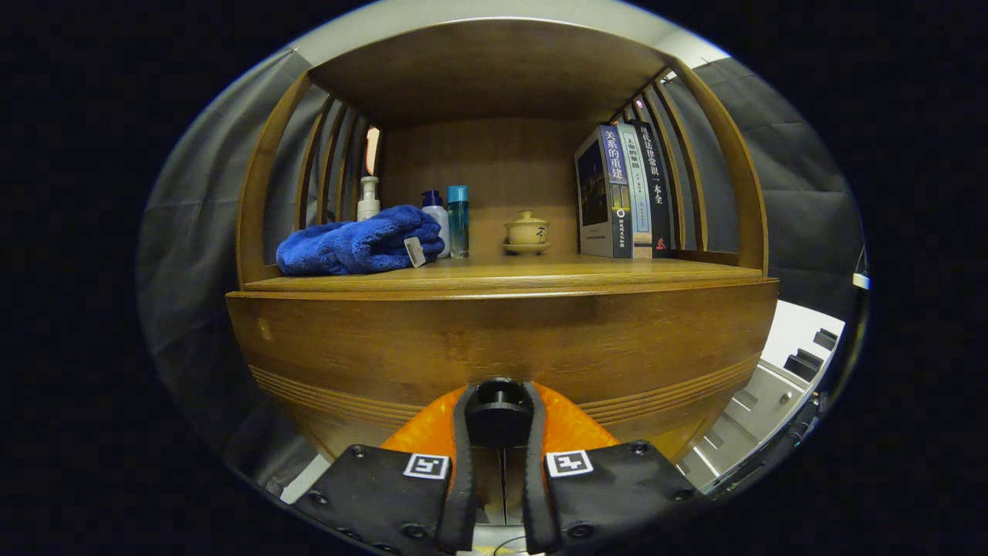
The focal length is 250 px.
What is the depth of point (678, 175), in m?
0.276
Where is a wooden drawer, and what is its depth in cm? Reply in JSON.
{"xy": [502, 340], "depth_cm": 17.6}
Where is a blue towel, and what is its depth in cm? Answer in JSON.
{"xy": [359, 245], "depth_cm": 19.4}
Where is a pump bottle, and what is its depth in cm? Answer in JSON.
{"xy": [367, 198], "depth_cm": 41.2}
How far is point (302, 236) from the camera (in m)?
0.237
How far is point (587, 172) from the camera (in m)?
0.411
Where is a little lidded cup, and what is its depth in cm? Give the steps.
Position in the image: (528, 232)
Edges: (506, 232), (546, 232)
Apparent size = 546 − 506 = 40 px
Physical size ≈ 7.2 cm
Distance from the camera = focal length × physical size ÷ apparent size = 250 × 7.2 ÷ 40 = 45.0 cm
